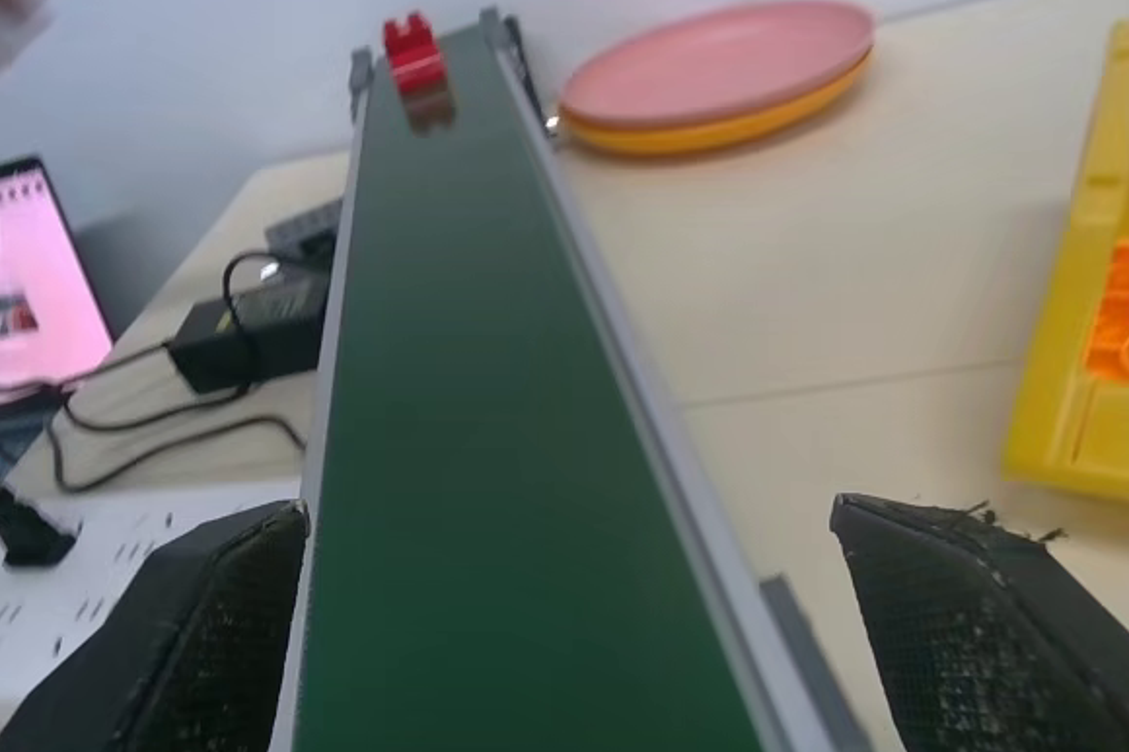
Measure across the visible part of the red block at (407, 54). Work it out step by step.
Real size ≈ 3.4 cm
Edges: (390, 61), (436, 44)
Size in the image = √((436 − 390)² + (61 − 44)²) = 49 px
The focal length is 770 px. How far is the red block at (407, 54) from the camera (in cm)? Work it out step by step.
Distance = focal length × real size / size in the image = 770 × 3.4 / 49 = 53.4 cm
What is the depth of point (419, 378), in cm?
23.0
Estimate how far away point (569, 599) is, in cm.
15.3
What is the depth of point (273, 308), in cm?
40.2
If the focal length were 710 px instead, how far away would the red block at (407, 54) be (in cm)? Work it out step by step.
Distance = focal length × real size / size in the image = 710 × 3.4 / 49 = 49.3 cm
